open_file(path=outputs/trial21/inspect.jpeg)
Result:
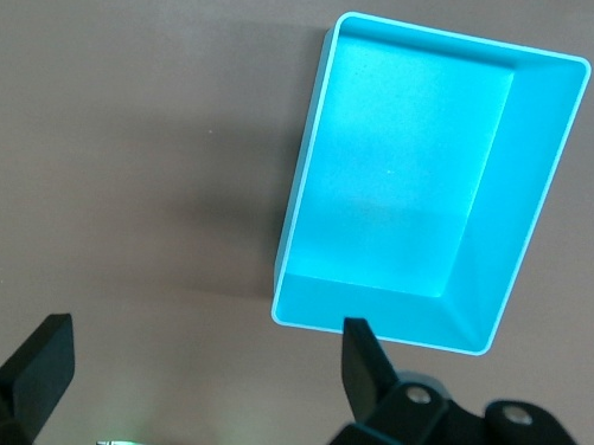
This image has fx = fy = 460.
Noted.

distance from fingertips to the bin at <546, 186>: 414 mm.
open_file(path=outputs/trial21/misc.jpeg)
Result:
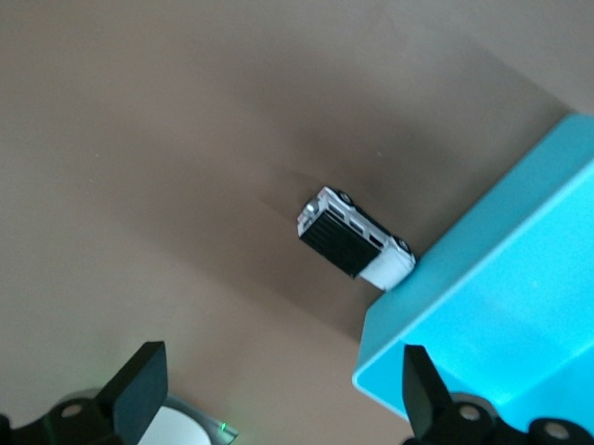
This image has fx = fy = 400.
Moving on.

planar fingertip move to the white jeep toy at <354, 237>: 50 mm right, then 6 mm up.
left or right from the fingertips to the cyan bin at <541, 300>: Right.
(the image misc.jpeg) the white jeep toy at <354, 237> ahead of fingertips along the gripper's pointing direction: 218 mm.
